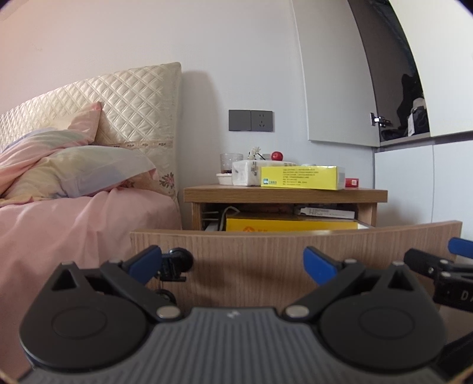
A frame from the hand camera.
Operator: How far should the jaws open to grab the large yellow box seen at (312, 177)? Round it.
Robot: about 4 centimetres
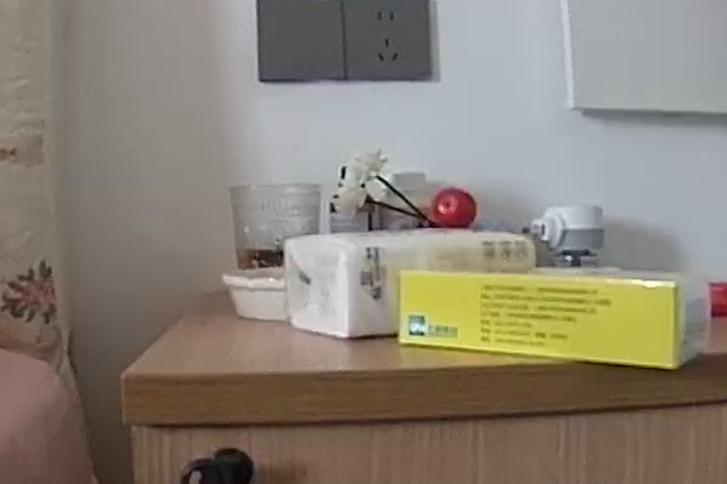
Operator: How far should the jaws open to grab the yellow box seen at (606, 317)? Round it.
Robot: about 4 centimetres
